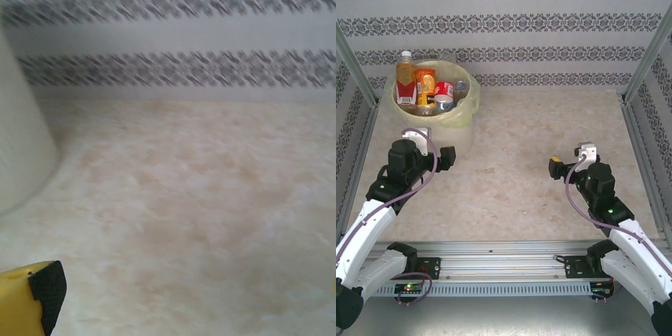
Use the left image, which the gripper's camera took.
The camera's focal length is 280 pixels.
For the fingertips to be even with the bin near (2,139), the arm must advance 27.6 centimeters.
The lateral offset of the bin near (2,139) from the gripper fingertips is 26.0 centimeters to the left.
